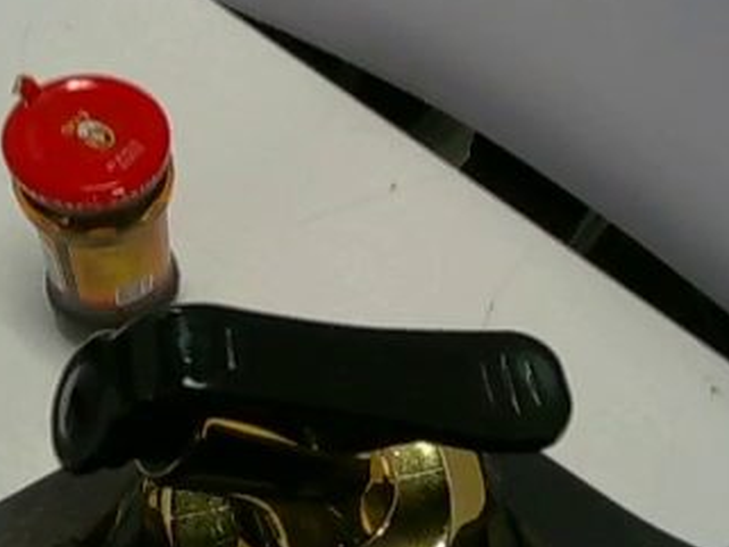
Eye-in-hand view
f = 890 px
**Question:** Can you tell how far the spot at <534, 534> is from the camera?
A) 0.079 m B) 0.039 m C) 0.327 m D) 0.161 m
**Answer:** A

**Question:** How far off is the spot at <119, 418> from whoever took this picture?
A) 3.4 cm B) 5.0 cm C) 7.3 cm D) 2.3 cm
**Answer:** C

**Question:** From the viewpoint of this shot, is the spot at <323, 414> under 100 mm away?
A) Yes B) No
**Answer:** A

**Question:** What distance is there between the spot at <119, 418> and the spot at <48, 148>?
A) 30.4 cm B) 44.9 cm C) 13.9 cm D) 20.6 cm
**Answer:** A

